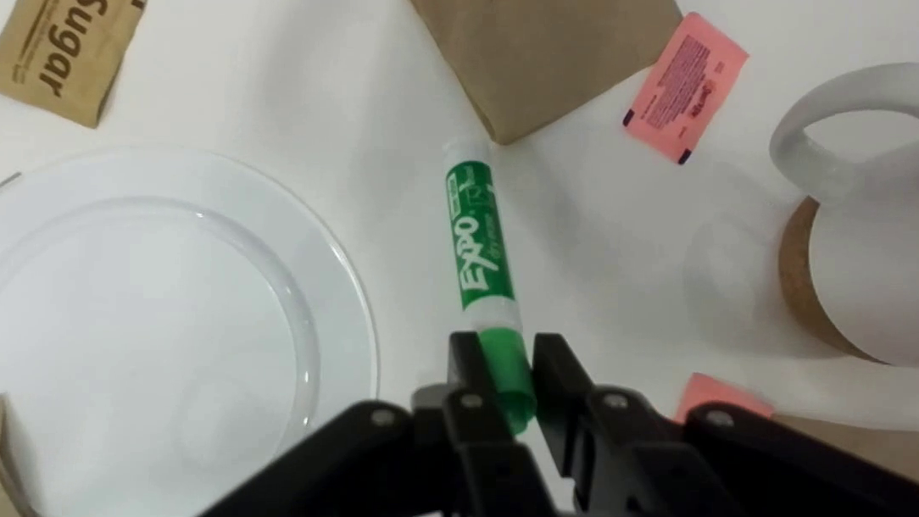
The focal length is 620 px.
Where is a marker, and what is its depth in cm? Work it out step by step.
Location: (481, 253)
Endpoints: (459, 294), (512, 284)
Apparent size = sqrt((512 - 459)^2 + (294 - 284)^2) = 54 px
Actual size: about 1.6 cm
Depth = focal length * actual size / apparent size = 620 * 1.6 / 54 = 18.4 cm
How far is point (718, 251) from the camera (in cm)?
27.2
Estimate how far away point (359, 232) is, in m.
0.26
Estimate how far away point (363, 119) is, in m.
0.26
